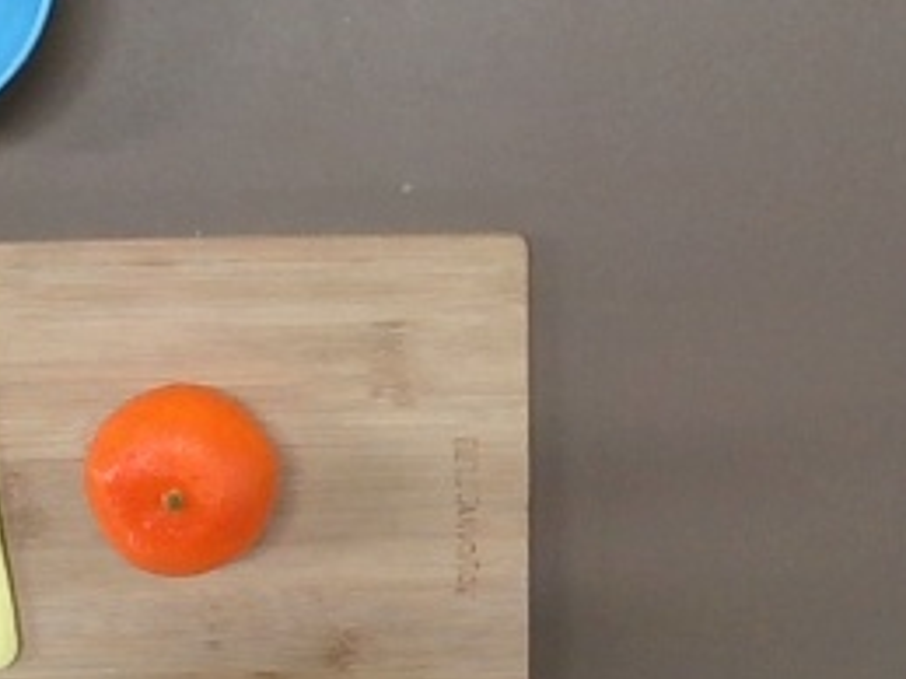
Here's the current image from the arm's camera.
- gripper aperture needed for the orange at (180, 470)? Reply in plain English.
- The orange at (180, 470): about 7.2 centimetres.
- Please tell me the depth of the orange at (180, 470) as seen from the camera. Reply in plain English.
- Close to 51.4 centimetres.
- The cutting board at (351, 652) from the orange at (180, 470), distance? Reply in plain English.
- Approximately 12.3 centimetres.
